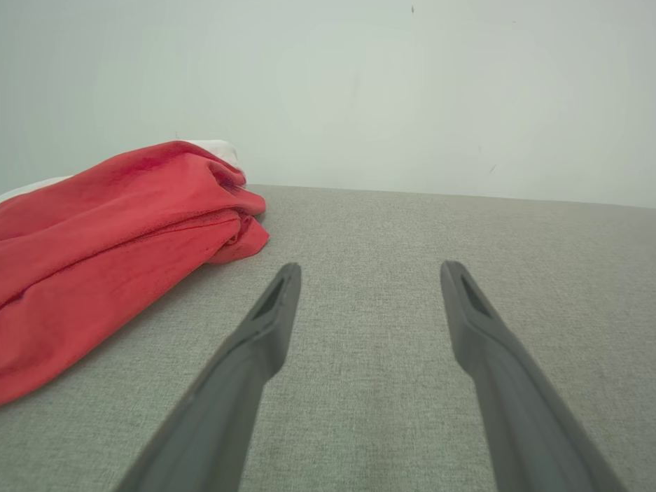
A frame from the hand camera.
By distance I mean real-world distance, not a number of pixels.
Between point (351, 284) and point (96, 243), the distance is 18.6 cm.
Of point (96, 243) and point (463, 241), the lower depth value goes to point (96, 243).
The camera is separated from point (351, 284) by 28.9 cm.
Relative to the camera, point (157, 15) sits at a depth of 61.1 cm.
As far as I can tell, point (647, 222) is 40.1 cm from the camera.
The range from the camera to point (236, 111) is 66.5 cm.
